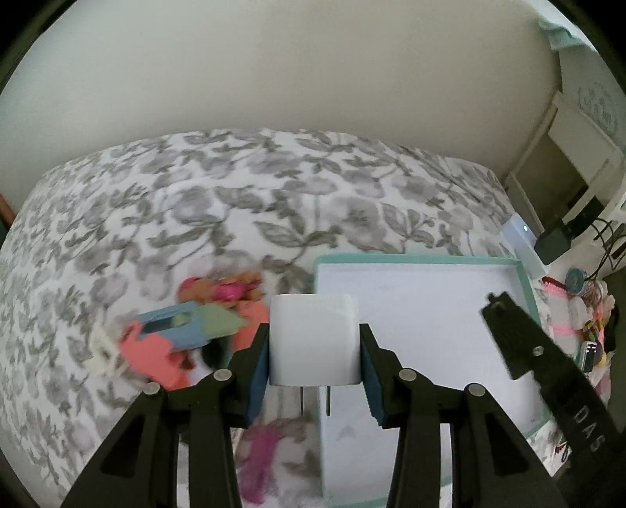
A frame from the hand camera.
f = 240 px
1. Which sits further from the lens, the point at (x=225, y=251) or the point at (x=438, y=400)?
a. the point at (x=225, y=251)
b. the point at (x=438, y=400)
a. the point at (x=225, y=251)
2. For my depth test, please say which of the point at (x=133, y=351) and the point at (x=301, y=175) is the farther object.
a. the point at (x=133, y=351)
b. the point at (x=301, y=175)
b. the point at (x=301, y=175)
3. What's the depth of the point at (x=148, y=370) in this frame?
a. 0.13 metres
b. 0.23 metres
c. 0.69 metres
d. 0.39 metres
a. 0.13 metres
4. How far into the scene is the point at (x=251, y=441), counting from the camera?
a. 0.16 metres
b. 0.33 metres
a. 0.16 metres
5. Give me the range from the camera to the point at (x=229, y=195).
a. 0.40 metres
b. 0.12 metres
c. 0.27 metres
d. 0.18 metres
c. 0.27 metres
